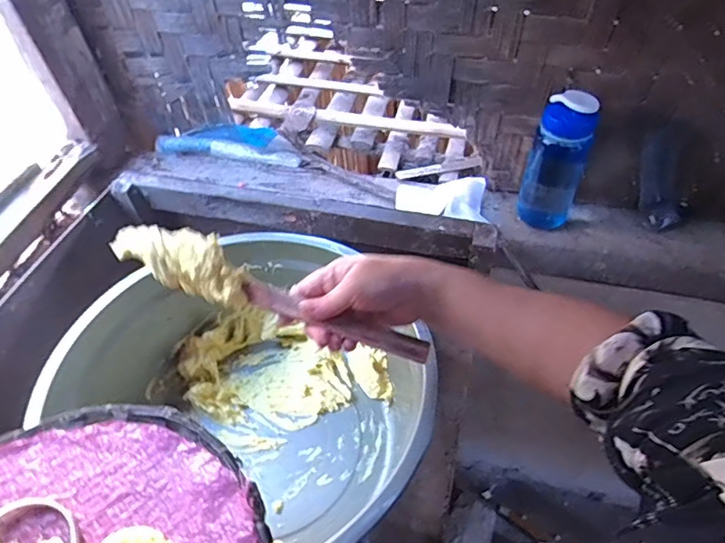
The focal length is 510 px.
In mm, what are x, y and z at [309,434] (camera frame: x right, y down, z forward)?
(-69, 214, 661)

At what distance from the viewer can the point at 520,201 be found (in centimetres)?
76.6

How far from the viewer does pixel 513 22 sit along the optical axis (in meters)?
0.618

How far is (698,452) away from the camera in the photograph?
9.59 inches

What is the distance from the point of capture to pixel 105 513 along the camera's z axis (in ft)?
1.435

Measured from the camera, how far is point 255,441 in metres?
0.658

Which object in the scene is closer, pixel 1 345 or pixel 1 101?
pixel 1 345

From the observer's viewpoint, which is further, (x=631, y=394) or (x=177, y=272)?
(x=177, y=272)

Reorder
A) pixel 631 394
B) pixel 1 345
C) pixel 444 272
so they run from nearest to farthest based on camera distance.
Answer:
1. pixel 631 394
2. pixel 444 272
3. pixel 1 345

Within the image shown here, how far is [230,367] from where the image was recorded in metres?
0.735

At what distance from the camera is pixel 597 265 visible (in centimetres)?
73.1

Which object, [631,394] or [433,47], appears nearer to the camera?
[631,394]

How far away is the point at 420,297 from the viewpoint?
1.375 feet

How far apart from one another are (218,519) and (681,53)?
2.250ft

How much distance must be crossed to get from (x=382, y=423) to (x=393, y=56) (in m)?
0.498

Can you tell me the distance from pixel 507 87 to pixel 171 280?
1.641 ft

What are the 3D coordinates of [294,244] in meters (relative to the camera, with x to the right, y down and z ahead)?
(-0.089, -0.035, 0.664)

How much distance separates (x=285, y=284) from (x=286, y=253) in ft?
0.161

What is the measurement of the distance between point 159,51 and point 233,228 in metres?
0.303

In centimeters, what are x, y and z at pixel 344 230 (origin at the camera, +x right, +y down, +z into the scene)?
(-2.5, -5.5, 68.9)

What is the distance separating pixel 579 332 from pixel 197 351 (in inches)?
20.34

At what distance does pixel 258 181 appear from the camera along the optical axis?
853mm

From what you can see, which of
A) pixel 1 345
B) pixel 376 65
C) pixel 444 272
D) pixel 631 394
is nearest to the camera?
pixel 631 394
